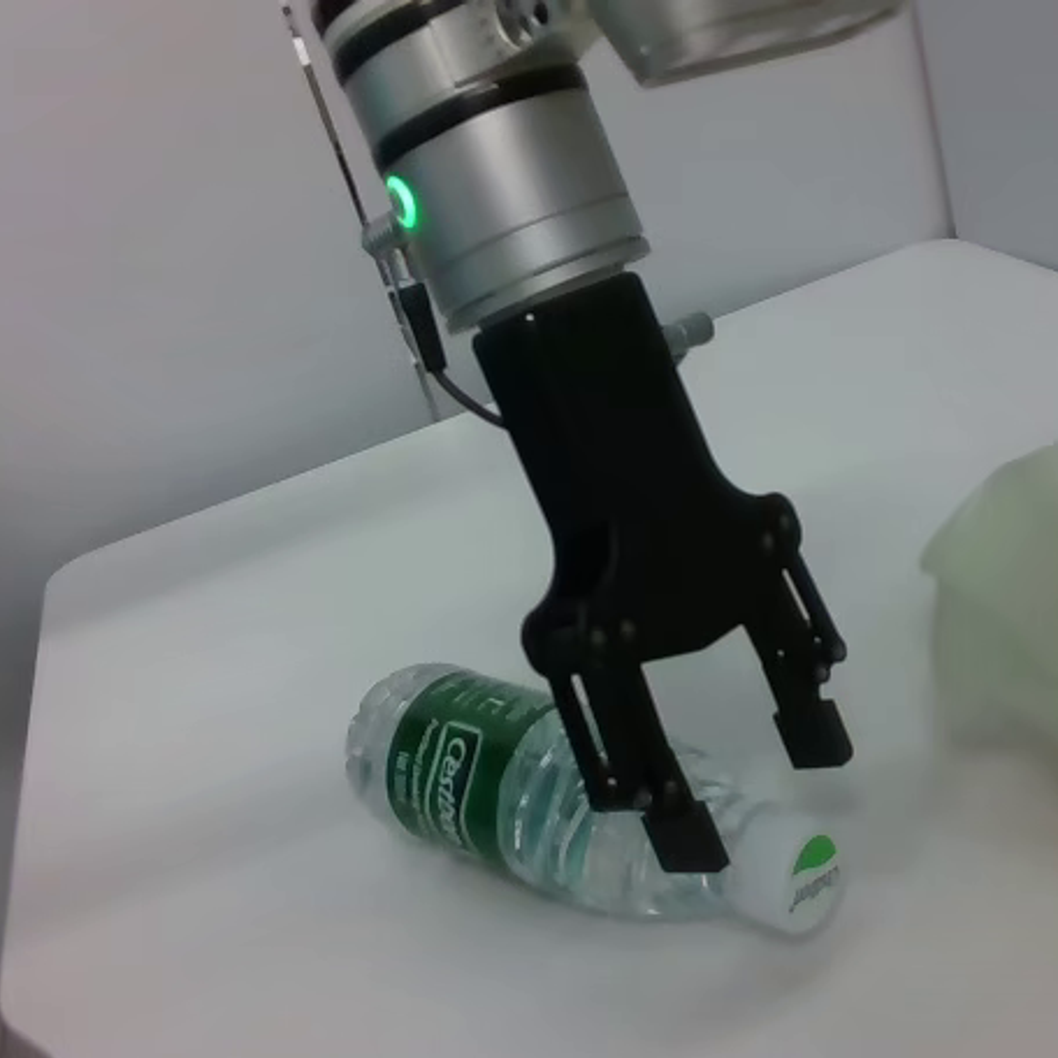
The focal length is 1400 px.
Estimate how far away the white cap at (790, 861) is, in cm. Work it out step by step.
True size ≈ 3.1 cm
Opposite edges: (766, 924), (809, 816)
Size in pixels = √((809 − 766)² + (924 − 816)²) = 116 px
Distance from the camera = focal length × true size / size in pixels = 1400 × 3.1 / 116 = 37.4 cm
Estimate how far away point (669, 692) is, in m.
0.541
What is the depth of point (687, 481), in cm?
35.7
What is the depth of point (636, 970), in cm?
41.6
